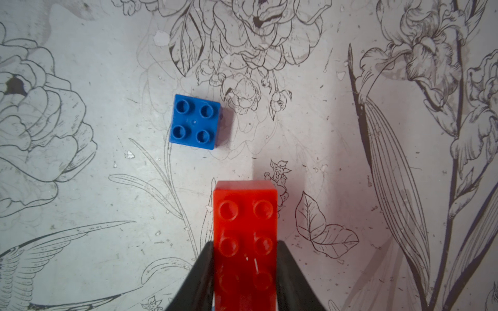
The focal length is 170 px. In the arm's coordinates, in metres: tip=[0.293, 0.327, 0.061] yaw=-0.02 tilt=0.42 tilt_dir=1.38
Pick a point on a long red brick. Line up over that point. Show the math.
Long red brick: pixel (245, 231)
Going straight down, the gripper lands at: (246, 251)
Gap right in the image ≈ -0.001 m
Gap up in the image ≈ 0.016 m
Image right, in the arm's axes = (cos(yaw), sin(yaw)) = (cos(-0.02), sin(-0.02)) = (1.000, -0.020)
Image up, in the arm's axes = (-sin(yaw), cos(yaw)) = (0.020, 1.000)
Move = gap right × image right + gap up × image up = -0.001 × (1.000, -0.020) + 0.016 × (0.020, 1.000) = (-0.001, 0.016) m
Target = tip + move = (0.293, 0.327) + (-0.001, 0.016) = (0.292, 0.343) m
Distance to move = √((-0.001)² + 0.016²) = 0.016 m
Lined up before moving (within 0.02 m)? 0.016 < 0.02, so yes
